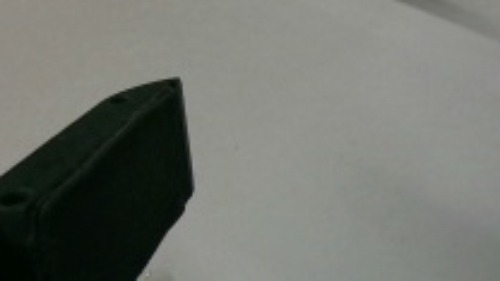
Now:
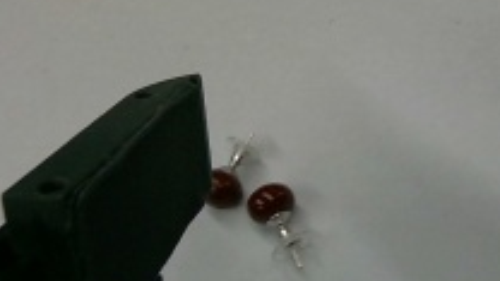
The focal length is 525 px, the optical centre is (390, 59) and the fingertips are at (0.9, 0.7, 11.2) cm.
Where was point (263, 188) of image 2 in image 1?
out of view
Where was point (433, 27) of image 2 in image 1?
[334, 149]
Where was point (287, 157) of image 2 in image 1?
out of view
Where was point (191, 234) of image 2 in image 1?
out of view
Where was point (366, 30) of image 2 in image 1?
[270, 154]
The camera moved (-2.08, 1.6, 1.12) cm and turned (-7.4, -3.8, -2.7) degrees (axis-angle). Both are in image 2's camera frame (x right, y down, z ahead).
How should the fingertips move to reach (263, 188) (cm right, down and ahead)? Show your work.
Same point in image 1: out of view, so can't triangulate
Estimated depth ~ 13.2 cm
Right of the camera = (x - centre x) * depth / focal length = (263 - 390) * 13.2 / 525 = -3.2 cm
Down from the camera = (y - centre y) * depth / focal length = (188 - 59) * 13.2 / 525 = 3.2 cm
Offset = (right, down, depth) - fingertips = (-3.2, 3.2, 13.2) - (0.9, 0.7, 11.2) = (-4.1, 2.5, 2.0) cm
Between the fingers? no
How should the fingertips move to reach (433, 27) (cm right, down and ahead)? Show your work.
Same point in image 1: (334, 149)
Lens distortion: small
With the camera's turn undone = (334, 149) rotated by (7.4, 3.8, 2.7) degrees = (367, 78)
Shift in x = 367 - 433 = -66 px
Pixels from centre = 367 - 390 = -23 px
Depth = (focal length * move right - pixels from centre * move ahead) / shift = (525 * (-2.08) - (-23) * 1.12) / (-66) = (-1092 - (-25.76)) / (-66) = -1066.24 / (-66) = 16.2 cm
Right of the camera = (x - centre x) * depth / focal length = (433 - 390) * 16.2 / 525 = 1.3 cm
Down from the camera = (y - centre y) * depth / focal length = (27 - 59) * 16.2 / 525 = -1.0 cm
Offset = (right, down, depth) - fingertips = (1.3, -1.0, 16.2) - (0.9, 0.7, 11.2) = (0.4, -1.7, 5.0) cm
Between the fingers? no
